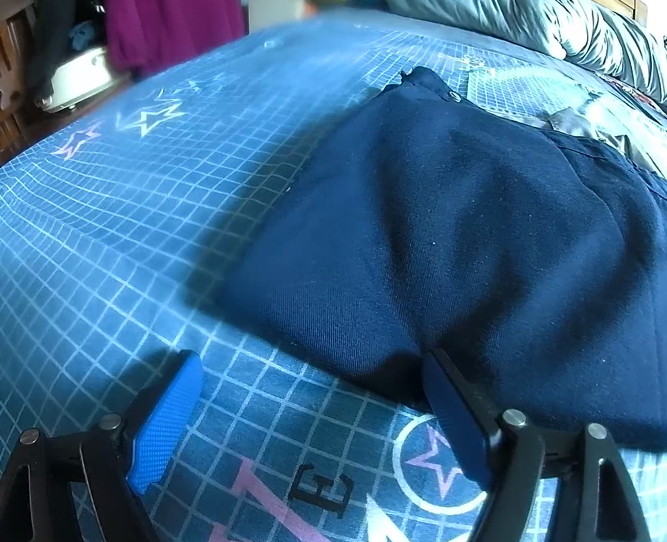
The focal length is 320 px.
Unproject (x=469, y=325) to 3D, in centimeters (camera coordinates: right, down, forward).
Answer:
(4.9, 1.9, 10.6)

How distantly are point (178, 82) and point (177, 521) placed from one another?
1.441ft

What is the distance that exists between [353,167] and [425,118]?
0.067 meters

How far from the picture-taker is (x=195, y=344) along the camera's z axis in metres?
0.118

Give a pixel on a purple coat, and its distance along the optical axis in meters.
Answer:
(165,10), 0.563 meters

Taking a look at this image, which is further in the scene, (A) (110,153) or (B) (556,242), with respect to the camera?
(A) (110,153)

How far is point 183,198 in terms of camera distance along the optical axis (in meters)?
0.173

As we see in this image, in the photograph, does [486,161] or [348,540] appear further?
[486,161]

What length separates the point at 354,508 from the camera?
0.269 ft

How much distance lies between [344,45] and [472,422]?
0.538 m

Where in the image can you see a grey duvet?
(524,6)

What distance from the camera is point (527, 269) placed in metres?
0.111

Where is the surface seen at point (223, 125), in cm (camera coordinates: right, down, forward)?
(-8.8, -11.9, 23.0)

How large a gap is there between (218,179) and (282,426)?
0.150 metres

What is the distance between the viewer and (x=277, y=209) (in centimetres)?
13.7

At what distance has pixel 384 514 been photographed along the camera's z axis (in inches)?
3.17

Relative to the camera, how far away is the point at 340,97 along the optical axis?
0.872 ft

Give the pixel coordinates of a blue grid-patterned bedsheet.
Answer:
(71, 235)

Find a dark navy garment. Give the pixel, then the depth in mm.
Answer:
(472,246), 122 mm

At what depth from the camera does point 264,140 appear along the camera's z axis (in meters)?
0.212

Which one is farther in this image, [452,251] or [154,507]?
[452,251]
